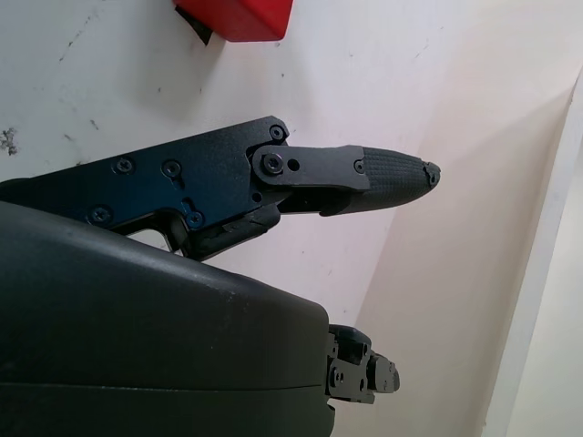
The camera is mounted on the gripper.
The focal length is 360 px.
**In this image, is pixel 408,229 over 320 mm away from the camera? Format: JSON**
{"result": true}

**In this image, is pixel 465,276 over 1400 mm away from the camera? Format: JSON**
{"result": false}

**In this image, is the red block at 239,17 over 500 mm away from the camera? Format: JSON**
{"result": false}

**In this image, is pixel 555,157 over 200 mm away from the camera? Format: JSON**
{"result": true}

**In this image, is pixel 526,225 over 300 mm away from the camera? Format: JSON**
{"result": true}

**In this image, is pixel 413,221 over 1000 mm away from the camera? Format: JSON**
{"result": false}

